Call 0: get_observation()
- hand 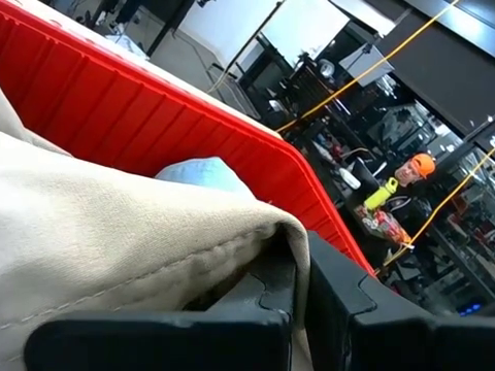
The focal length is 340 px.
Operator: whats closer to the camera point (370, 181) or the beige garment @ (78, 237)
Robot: The beige garment @ (78, 237).
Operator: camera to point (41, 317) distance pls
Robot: 0.08 meters.
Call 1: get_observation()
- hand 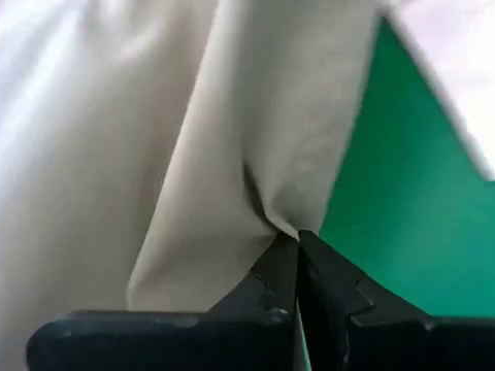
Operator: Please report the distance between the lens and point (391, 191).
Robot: 0.26 meters.
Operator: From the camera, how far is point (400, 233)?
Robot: 0.24 meters.
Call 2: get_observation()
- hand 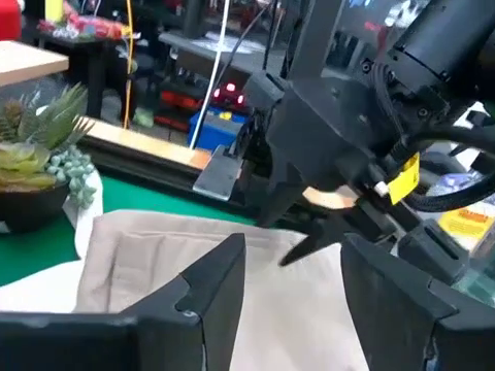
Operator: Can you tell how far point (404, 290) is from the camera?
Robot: 0.07 meters.
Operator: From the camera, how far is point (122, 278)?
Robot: 0.21 meters.
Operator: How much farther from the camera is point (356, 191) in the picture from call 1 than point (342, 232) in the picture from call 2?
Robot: 0.05 meters.
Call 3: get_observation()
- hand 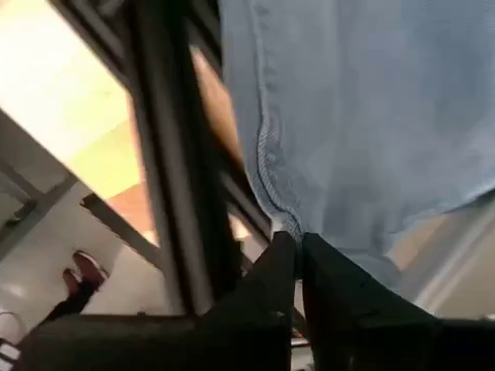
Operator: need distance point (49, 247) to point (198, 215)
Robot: 2.10 meters.
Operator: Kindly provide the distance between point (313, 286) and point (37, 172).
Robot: 1.62 meters.
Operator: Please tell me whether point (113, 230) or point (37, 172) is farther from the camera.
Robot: Point (113, 230).
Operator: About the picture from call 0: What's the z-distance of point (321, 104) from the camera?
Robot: 2.62 meters.
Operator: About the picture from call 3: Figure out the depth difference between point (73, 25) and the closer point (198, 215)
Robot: 0.07 meters.
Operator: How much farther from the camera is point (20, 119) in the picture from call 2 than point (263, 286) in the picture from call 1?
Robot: 0.25 meters.
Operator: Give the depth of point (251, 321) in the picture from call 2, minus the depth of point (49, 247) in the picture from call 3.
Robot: -1.64 meters.
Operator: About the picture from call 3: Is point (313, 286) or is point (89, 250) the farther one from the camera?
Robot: Point (89, 250).
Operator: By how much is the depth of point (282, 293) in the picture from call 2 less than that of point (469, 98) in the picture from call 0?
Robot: 2.96 meters.
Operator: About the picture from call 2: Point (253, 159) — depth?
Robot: 0.43 meters.
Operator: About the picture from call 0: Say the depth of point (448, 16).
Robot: 3.49 meters.
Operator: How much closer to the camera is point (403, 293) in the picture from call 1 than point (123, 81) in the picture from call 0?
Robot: 0.16 meters.
